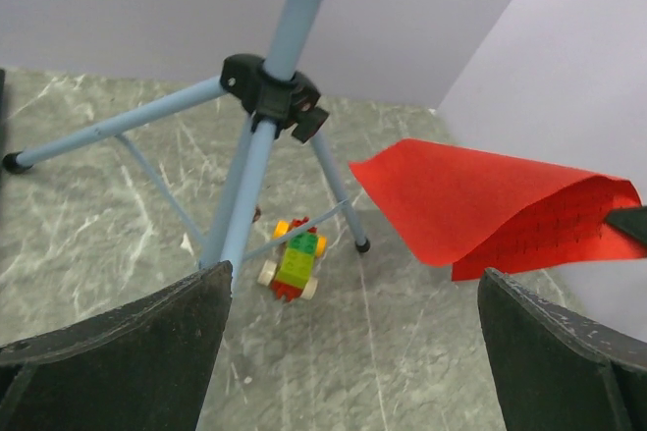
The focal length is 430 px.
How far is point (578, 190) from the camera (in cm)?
40.3
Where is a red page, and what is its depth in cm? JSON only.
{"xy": [483, 210], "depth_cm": 37.7}
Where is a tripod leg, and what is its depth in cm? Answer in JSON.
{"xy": [321, 152], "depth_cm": 35.0}
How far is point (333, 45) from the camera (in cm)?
71.1
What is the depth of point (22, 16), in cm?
46.9
